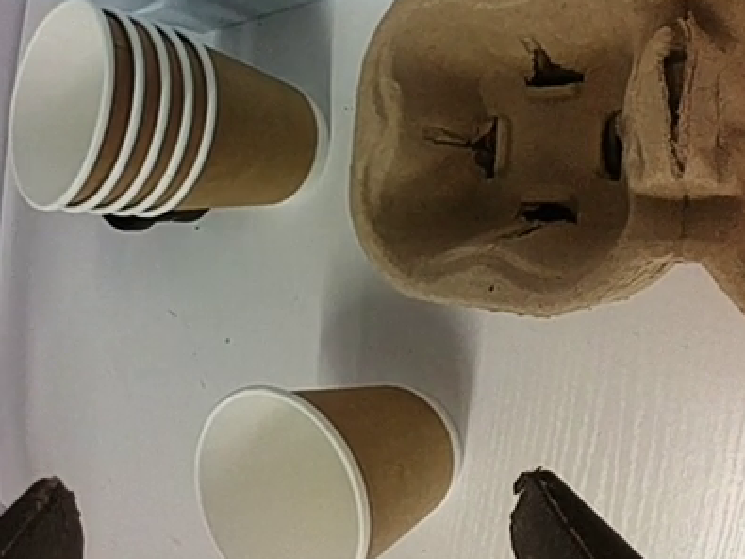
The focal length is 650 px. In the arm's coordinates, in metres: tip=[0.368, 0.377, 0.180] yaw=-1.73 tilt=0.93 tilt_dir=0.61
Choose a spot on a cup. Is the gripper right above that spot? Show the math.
Cup: at (315, 478)
Going straight down, the gripper lands at: (617, 368)
Gap right in the image ≈ -0.095 m
Gap up in the image ≈ -0.039 m
Image right, in the arm's axes = (cos(yaw), sin(yaw)) = (cos(-1.73), sin(-1.73)) = (-0.159, -0.987)
Image up, in the arm's axes = (-sin(yaw), cos(yaw)) = (0.987, -0.159)
Move = gap right × image right + gap up × image up = -0.095 × (-0.159, -0.987) + (-0.039) × (0.987, -0.159) = (-0.023, 0.100) m
New position = tip + move = (0.368, 0.377) + (-0.023, 0.100) = (0.345, 0.477) m
Length of the move = √((-0.023)² + 0.100²) = 0.103 m
Lined up (within 0.02 m)? 0.103 ≥ 0.02, so no
